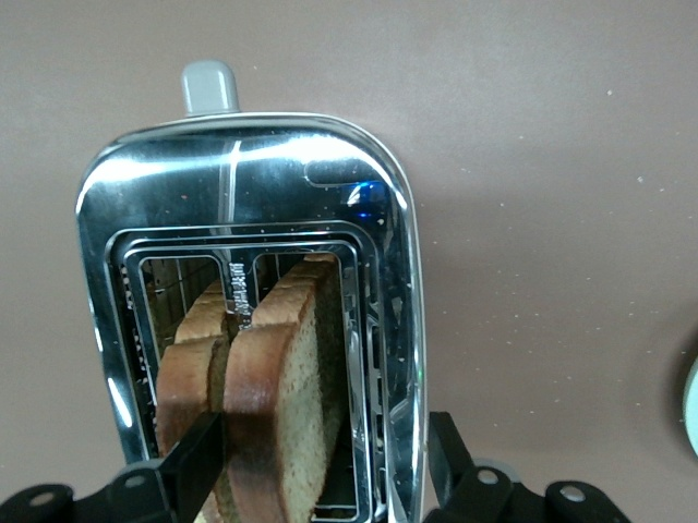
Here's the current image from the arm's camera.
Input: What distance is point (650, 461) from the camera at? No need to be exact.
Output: 389 millimetres
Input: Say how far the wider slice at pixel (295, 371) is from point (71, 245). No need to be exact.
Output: 327 millimetres
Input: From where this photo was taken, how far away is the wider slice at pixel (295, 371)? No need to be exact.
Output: 165 millimetres
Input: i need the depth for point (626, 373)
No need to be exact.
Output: 369 millimetres
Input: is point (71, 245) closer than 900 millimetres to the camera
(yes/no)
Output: yes
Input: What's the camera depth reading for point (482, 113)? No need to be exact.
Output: 324 millimetres
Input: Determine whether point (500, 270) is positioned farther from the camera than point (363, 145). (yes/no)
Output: yes
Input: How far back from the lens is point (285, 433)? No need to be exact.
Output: 157 millimetres
